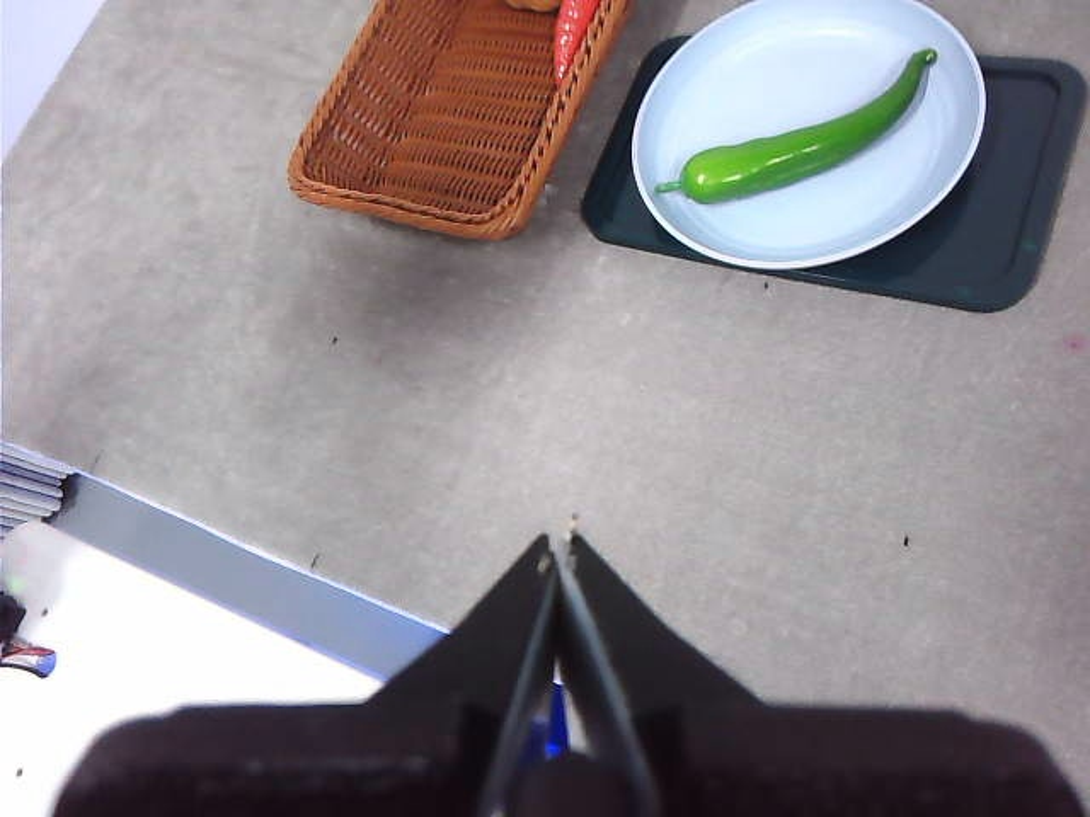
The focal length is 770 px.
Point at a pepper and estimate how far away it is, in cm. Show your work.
Pixel: (733, 171)
Edges: (688, 195), (917, 90)
Apparent size = √((917 − 688)² + (195 − 90)²) = 252 px
Actual size ≈ 14.1 cm
Distance = focal length × actual size / apparent size = 770 × 14.1 / 252 = 43.1 cm
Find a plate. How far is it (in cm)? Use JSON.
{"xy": [777, 67], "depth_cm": 49.9}
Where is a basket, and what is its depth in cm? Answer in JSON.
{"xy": [440, 123], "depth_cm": 56.8}
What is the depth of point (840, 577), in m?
0.388
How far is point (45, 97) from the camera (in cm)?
76.8
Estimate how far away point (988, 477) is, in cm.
38.3
